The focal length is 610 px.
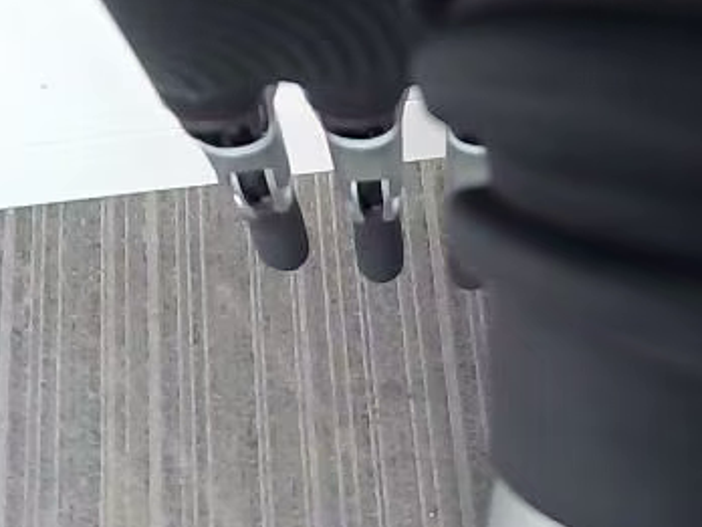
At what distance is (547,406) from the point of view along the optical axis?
0.065m

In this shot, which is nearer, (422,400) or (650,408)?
(650,408)

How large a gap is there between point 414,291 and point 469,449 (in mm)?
168

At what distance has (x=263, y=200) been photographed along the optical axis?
0.598ft

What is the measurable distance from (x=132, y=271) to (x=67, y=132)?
141mm

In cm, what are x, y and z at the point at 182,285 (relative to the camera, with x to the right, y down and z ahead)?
(-17.0, 2.6, 68.0)

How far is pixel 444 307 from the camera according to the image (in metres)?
0.607

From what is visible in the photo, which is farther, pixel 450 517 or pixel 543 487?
pixel 450 517

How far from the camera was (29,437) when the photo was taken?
0.656 meters

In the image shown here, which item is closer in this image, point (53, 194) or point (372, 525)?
point (372, 525)

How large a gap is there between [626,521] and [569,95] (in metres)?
0.046

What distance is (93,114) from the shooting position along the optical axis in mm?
634

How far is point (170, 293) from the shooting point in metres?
0.680

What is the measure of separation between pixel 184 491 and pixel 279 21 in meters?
0.590

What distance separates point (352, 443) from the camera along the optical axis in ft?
1.908

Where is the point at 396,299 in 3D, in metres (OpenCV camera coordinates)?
(0.047, 0.037, 0.622)

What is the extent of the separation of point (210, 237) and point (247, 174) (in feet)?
1.763

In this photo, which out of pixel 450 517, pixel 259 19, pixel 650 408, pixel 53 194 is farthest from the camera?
pixel 53 194

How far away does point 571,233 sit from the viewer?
58 mm

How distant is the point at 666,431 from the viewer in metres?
0.057

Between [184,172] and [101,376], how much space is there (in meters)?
0.228

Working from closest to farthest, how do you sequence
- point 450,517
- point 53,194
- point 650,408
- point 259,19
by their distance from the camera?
point 650,408 → point 259,19 → point 450,517 → point 53,194

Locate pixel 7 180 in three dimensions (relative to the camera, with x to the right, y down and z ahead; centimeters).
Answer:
(-34.6, -7.9, 72.5)
